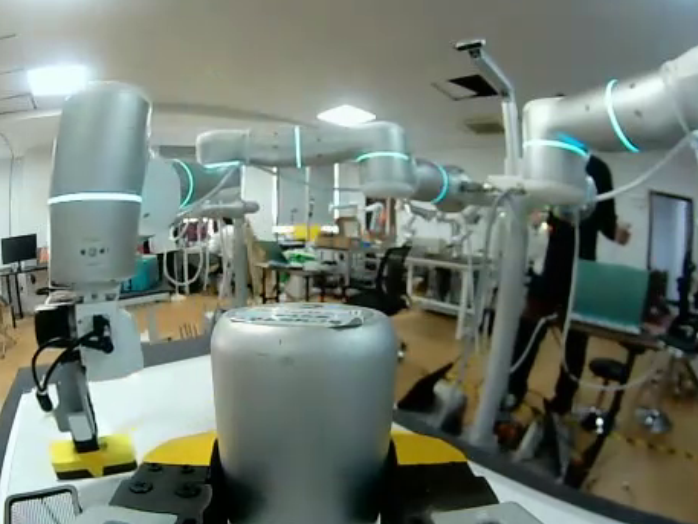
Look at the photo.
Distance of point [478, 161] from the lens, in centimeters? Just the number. 473.2
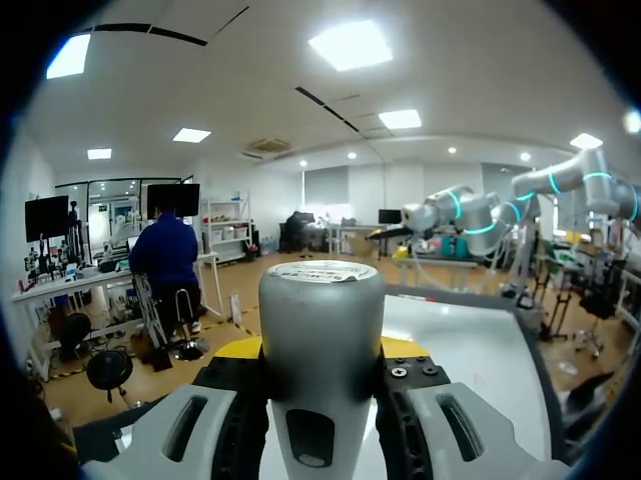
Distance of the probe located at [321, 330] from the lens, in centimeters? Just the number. 6.7
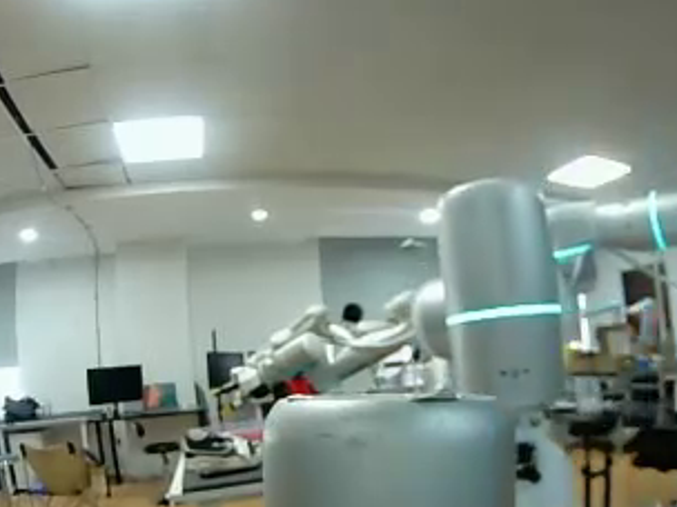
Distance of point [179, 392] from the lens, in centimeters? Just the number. 443.1
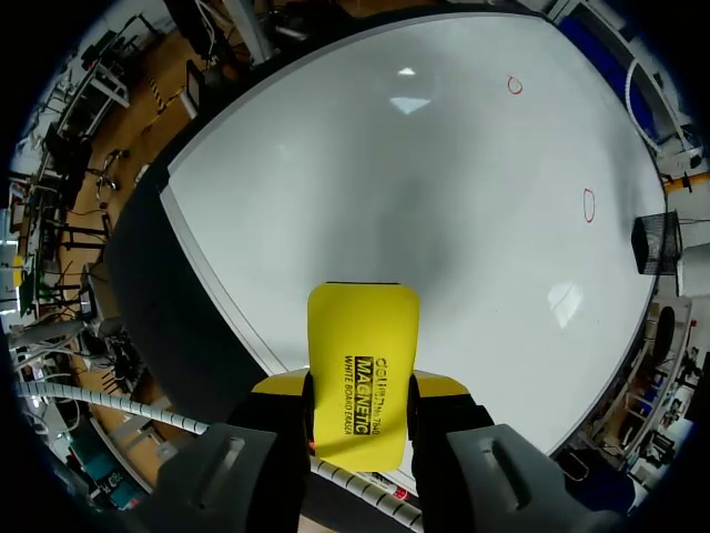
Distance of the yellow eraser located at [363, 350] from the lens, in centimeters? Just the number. 8.8
